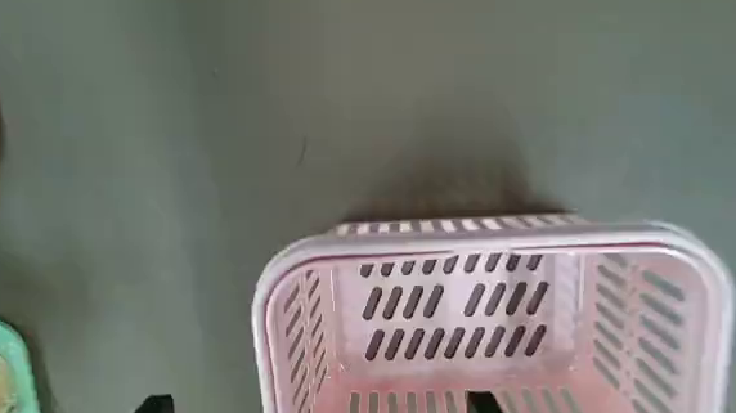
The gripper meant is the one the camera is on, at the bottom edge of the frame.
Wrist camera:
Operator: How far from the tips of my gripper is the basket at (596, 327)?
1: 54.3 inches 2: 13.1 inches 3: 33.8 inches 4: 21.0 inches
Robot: 2
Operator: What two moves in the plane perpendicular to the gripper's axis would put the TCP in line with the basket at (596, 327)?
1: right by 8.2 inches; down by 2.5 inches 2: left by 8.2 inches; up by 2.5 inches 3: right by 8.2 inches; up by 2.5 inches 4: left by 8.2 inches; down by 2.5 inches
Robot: 1
